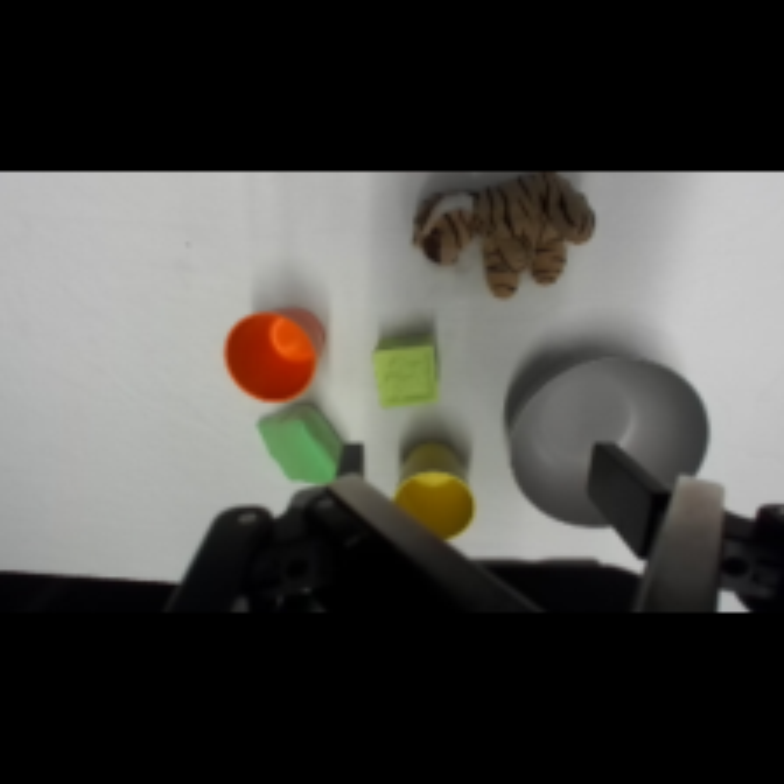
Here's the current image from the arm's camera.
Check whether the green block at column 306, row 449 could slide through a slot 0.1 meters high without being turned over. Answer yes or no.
Yes
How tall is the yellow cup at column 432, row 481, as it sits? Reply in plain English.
I'd say 0.081 meters.
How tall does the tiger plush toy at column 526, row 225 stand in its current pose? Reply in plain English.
It stands 0.043 meters high.
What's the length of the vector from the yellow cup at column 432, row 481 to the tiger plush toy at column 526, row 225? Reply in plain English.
About 0.282 meters.
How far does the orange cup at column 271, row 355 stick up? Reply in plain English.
Its top is 0.075 meters up.
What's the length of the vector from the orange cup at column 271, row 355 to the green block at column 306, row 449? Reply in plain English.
My estimate is 0.103 meters.
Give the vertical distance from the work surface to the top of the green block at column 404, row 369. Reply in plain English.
It reaches 0.050 meters.
